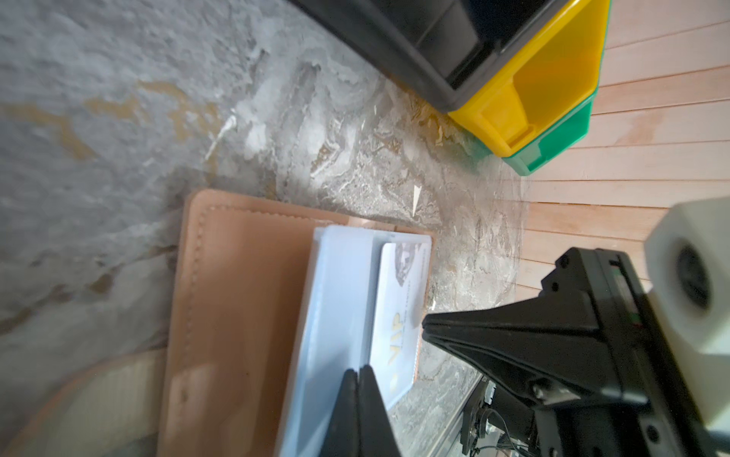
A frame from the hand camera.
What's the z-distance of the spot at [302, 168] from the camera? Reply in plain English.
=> The spot at [302, 168] is at a depth of 97 mm.
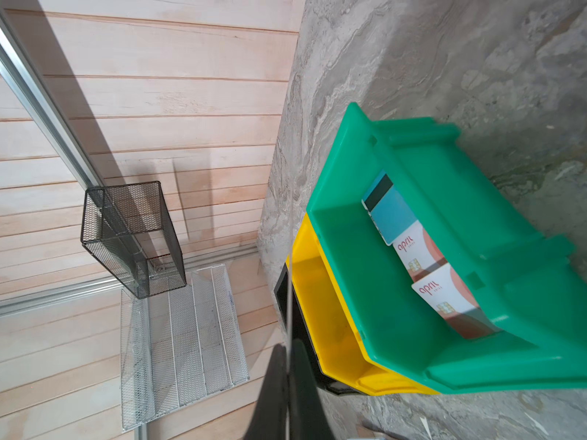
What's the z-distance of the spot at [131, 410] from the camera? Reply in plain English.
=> The spot at [131, 410] is at a depth of 609 mm.
